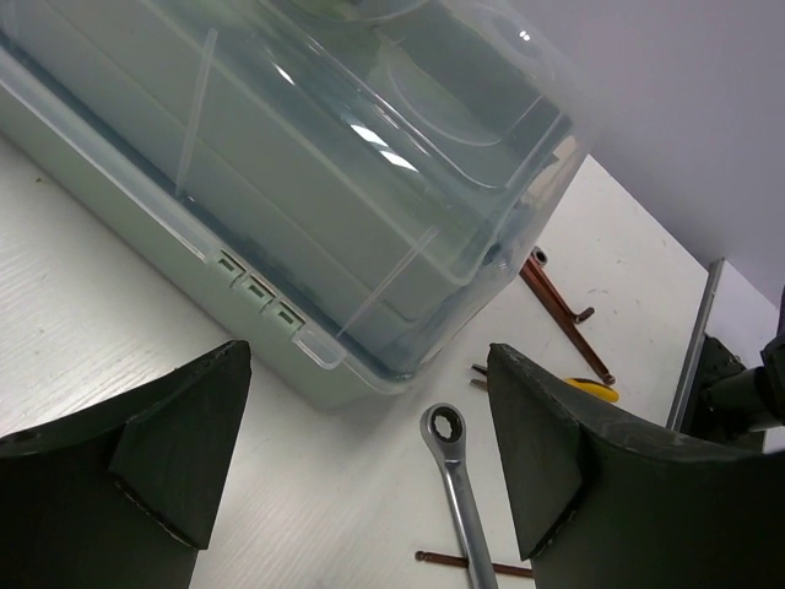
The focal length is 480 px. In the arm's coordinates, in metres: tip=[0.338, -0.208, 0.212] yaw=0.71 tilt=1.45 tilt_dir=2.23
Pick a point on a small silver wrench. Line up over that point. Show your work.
Small silver wrench: pixel (448, 447)
Where the gripper would land: (242, 476)
Offset right in the picture: about 0.148 m
Offset up in the picture: about 0.034 m
Picture right, in the arm's axes = (cos(yaw), sin(yaw)) = (cos(0.71), sin(0.71)) = (0.758, 0.652)
Picture up, in the arm's axes = (-sin(yaw), cos(yaw)) = (-0.652, 0.758)
Move = offset right * picture right + offset up * picture up = 0.148 * (0.758, 0.652) + 0.034 * (-0.652, 0.758) = (0.090, 0.122) m
Target = tip + move = (0.338, -0.208) + (0.090, 0.122) = (0.428, -0.086) m
Length of the move = sqrt(0.090^2 + 0.122^2) = 0.152 m
Lined up before moving (within 0.02 m)? 0.152 >= 0.02, so no
